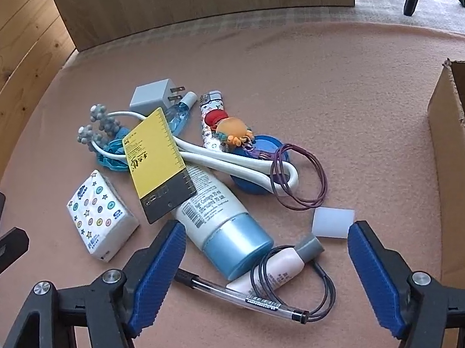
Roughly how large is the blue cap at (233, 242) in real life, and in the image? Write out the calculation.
True size: about 3.3 cm
Edges: (220, 227), (254, 264)
Apparent size = sqrt((254 - 220)^2 + (264 - 227)^2) = 50 px
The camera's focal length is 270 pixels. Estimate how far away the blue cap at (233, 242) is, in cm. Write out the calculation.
Depth = focal length * true size / apparent size = 270 * 3.3 / 50 = 17.8 cm
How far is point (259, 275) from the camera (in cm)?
15.8
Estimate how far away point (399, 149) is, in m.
0.206
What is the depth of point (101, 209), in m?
0.197
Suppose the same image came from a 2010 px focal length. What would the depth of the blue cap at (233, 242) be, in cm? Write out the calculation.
Depth = focal length * true size / apparent size = 2010 * 3.3 / 50 = 132.7 cm
